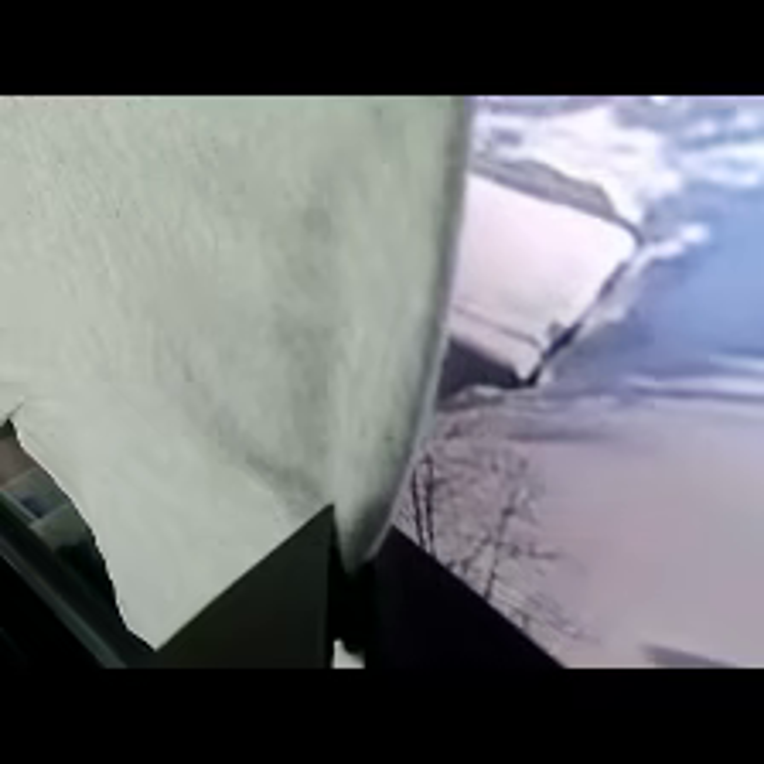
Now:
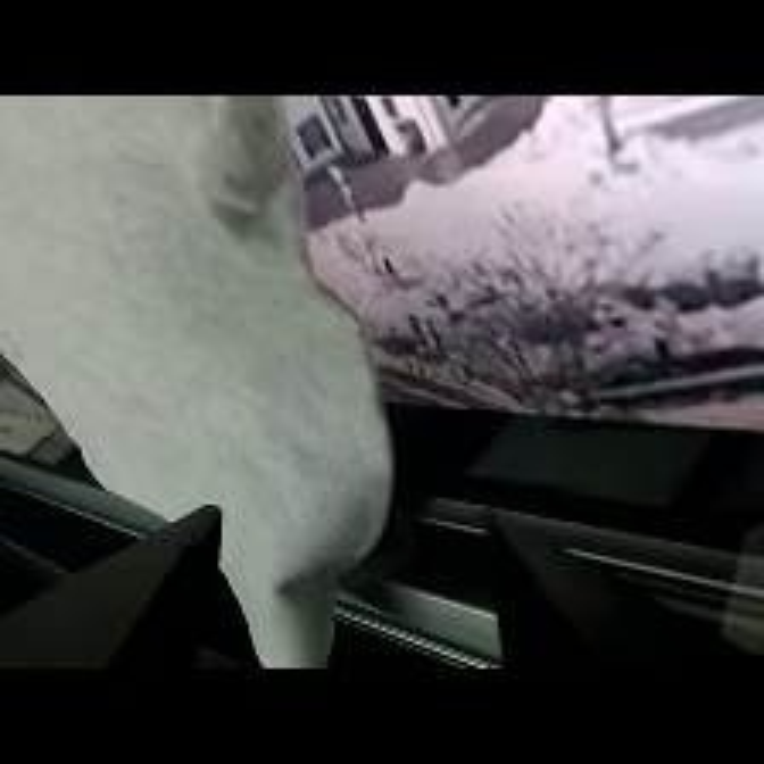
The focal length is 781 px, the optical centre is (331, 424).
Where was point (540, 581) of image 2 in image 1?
on the gripper
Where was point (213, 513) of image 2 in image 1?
on the gripper
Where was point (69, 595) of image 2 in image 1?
on the gripper
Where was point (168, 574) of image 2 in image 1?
on the gripper
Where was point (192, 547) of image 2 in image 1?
on the gripper
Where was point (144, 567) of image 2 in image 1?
on the gripper
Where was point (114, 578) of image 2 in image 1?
on the gripper
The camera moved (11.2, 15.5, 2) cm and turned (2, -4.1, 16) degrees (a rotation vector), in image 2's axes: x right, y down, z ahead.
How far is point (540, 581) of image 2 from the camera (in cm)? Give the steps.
Match in image 1: it moves with the camera, so can't triangulate
Estimated depth ≈ 12.9 cm
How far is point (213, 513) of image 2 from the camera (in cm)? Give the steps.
Match in image 1: it moves with the camera, so can't triangulate
Estimated depth ≈ 16.1 cm
